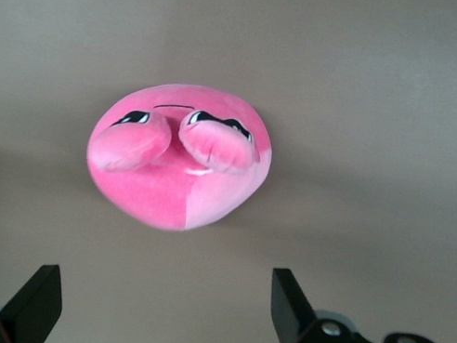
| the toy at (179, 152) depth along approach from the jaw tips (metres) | 0.13 |
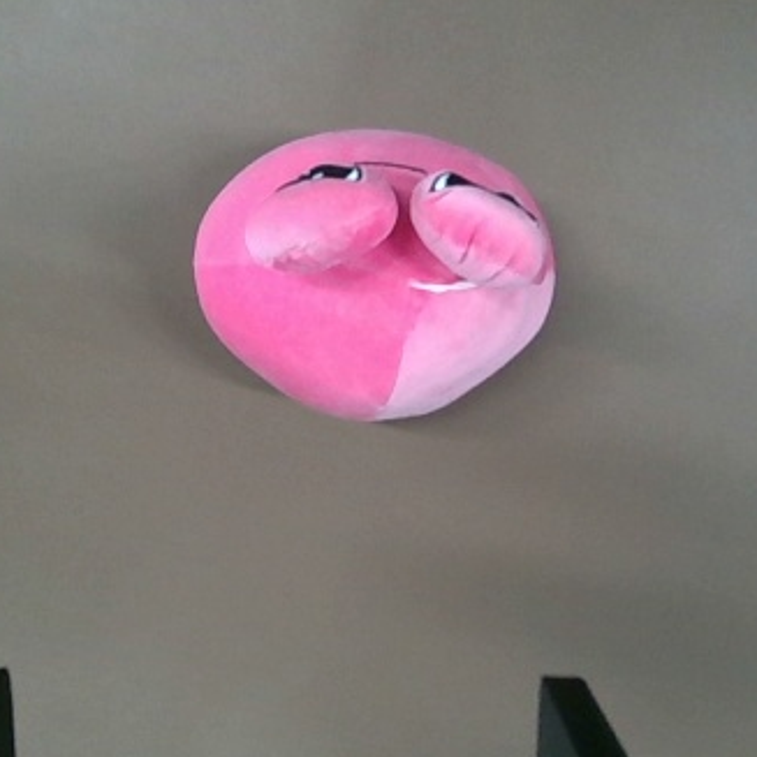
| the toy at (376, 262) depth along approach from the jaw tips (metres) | 0.23 |
